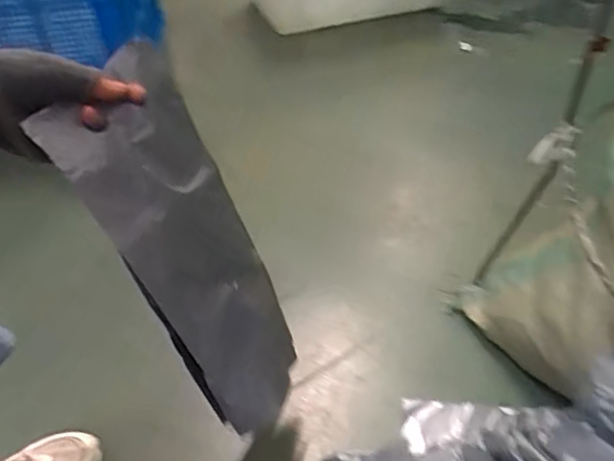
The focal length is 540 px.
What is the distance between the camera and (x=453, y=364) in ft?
2.79

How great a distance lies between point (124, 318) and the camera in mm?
703

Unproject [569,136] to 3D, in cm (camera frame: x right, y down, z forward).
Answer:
(34.0, -12.2, 70.2)

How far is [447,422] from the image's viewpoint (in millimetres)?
763

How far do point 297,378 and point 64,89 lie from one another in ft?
1.83

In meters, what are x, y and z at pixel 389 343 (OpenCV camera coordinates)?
(0.135, 0.185, 0.892)

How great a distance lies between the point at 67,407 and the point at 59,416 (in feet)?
0.05

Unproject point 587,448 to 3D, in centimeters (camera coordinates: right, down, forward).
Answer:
(28.7, 22.3, 55.5)

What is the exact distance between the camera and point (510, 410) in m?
0.77

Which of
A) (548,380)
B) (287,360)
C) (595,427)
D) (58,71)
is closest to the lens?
(58,71)

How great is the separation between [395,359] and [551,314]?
0.829 ft

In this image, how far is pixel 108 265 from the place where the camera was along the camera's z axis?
678mm

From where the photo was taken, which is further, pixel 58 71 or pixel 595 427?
pixel 595 427

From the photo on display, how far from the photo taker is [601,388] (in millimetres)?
557

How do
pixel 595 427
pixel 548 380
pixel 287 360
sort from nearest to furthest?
pixel 595 427 → pixel 287 360 → pixel 548 380

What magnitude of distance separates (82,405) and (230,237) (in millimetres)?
340

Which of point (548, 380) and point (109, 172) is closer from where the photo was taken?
point (109, 172)

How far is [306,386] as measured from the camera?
0.82 meters

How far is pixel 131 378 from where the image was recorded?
723 mm

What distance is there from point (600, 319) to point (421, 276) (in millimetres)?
427

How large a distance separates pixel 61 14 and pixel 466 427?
1.20 metres

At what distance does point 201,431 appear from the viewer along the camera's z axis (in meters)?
0.72
